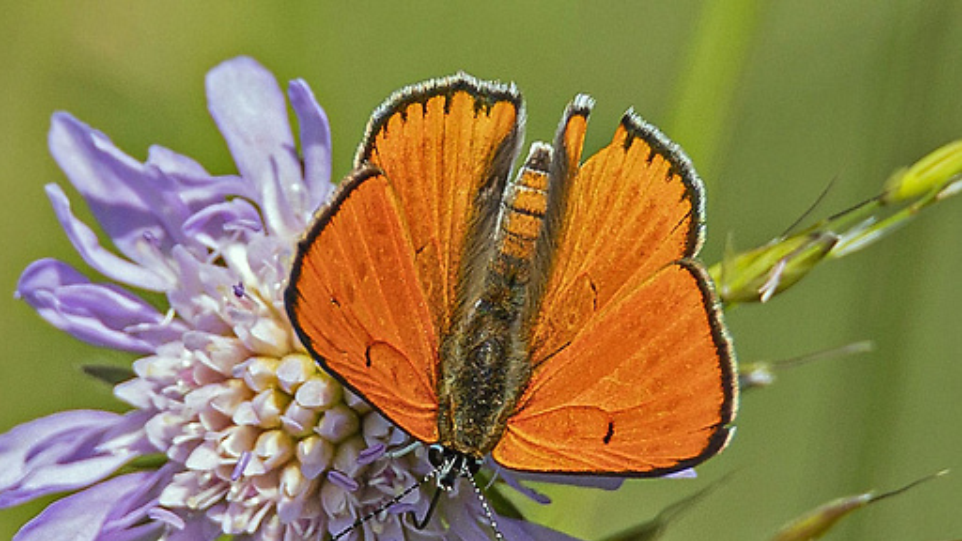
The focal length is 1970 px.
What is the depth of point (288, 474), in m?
0.109
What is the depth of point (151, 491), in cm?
11.3
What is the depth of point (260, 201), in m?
0.114
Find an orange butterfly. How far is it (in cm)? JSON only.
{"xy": [519, 288], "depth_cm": 11.1}
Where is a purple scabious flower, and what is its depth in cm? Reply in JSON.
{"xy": [241, 448], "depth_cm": 11.0}
